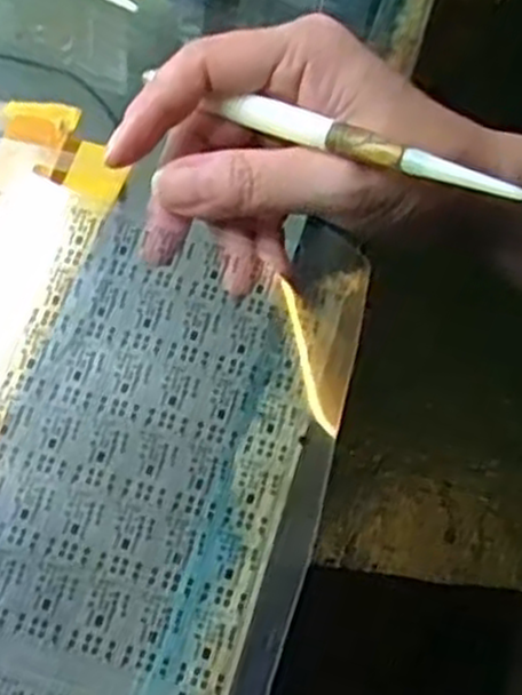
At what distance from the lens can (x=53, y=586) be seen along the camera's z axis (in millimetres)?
243

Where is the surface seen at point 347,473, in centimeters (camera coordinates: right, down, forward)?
(11.5, 17.0, 121.9)

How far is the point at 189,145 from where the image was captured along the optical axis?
29.7cm

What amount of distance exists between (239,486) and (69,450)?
5.0 cm

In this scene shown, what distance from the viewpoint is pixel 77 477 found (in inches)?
10.12

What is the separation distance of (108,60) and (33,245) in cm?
22.4

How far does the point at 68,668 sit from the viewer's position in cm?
23.2

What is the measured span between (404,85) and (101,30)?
0.715 ft

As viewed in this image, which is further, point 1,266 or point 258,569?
point 1,266

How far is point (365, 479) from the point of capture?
1.192m

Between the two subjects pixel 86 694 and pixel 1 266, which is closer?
pixel 86 694

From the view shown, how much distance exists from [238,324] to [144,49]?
9.49 inches

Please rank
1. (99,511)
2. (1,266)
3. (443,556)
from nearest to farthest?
1. (99,511)
2. (1,266)
3. (443,556)

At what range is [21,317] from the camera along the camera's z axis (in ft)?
0.906

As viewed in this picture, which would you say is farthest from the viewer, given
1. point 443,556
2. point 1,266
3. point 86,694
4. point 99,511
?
point 443,556

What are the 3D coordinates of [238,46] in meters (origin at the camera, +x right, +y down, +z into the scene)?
(-0.007, -0.095, 0.288)

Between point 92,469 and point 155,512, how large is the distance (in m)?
0.022

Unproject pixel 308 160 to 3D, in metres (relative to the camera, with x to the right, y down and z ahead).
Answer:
(0.014, -0.058, 0.283)

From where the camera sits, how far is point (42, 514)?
25.2 cm

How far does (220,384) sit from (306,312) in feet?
0.122

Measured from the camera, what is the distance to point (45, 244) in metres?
0.287

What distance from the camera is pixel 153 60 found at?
466 mm

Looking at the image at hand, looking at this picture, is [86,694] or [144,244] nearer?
[86,694]
